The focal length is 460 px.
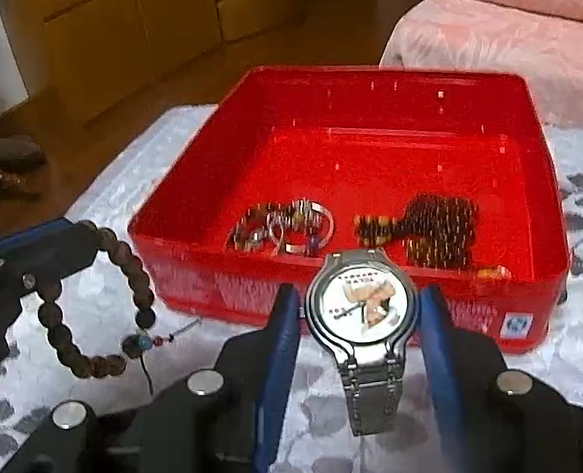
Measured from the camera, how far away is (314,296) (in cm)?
12.4

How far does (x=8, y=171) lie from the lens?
1437mm

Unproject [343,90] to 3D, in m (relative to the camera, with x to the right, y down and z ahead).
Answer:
(0.045, -0.130, 0.395)

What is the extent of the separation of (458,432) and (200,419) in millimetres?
44

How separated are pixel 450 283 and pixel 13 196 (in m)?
1.61

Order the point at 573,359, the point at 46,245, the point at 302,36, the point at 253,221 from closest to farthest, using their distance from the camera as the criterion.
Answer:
the point at 46,245 < the point at 573,359 < the point at 253,221 < the point at 302,36

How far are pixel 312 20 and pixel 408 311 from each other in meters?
2.21

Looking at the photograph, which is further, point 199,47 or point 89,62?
point 199,47

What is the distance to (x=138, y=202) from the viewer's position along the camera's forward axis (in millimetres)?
396

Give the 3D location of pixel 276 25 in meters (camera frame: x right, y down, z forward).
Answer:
(-0.094, -0.986, 2.006)

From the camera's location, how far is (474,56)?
2.215 feet

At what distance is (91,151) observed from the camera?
1505 millimetres

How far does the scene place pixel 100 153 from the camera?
1484mm

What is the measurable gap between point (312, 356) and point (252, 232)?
0.11m

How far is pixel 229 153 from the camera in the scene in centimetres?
38.0

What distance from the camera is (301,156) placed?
41.0 cm

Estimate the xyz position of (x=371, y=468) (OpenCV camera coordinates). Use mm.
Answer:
(36, 118, 208)

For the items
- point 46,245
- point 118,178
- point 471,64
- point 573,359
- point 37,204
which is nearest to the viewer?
point 46,245

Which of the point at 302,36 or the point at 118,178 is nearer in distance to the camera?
the point at 118,178

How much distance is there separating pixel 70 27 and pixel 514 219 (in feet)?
5.03

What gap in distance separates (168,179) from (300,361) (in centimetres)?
14.6

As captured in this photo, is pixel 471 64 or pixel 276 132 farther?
pixel 471 64

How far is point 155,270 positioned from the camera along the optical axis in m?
0.27
